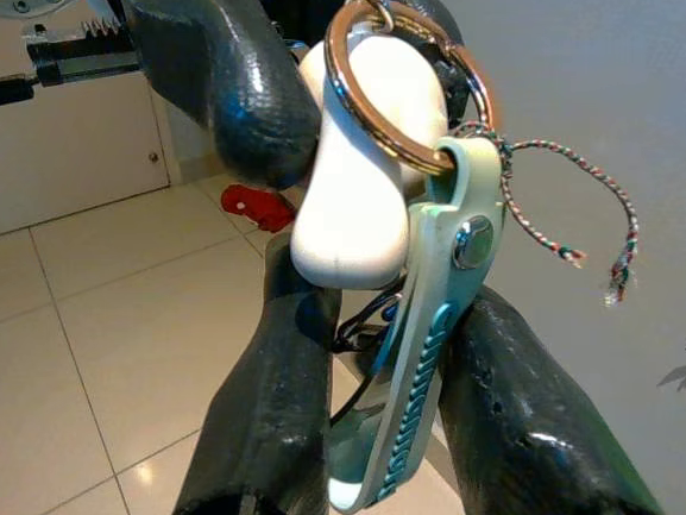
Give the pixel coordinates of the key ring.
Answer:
[404, 83]

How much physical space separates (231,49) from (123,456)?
1006mm

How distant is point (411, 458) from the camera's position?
0.286ft

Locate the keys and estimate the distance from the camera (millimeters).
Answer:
(372, 167), 66 millimeters

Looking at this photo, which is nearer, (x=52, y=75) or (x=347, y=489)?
(x=347, y=489)

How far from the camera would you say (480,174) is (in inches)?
2.70

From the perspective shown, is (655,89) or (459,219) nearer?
(459,219)

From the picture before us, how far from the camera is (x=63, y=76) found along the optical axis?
120mm

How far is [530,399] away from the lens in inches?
2.46

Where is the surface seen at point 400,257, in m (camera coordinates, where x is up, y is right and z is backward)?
(0.000, 0.008, -0.069)

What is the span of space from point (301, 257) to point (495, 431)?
0.04 meters

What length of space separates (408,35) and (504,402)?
0.208 feet

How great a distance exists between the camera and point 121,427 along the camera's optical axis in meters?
0.93

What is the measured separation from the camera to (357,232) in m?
0.07

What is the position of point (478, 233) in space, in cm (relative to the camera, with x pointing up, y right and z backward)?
(0.4, 2.0, -7.0)

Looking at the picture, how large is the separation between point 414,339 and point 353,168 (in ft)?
0.09

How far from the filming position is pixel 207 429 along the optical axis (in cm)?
6.4

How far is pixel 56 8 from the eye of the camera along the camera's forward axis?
0.18 m

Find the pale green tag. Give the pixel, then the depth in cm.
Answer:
[425,333], 7.3 cm

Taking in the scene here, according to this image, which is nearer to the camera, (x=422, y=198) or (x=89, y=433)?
(x=422, y=198)
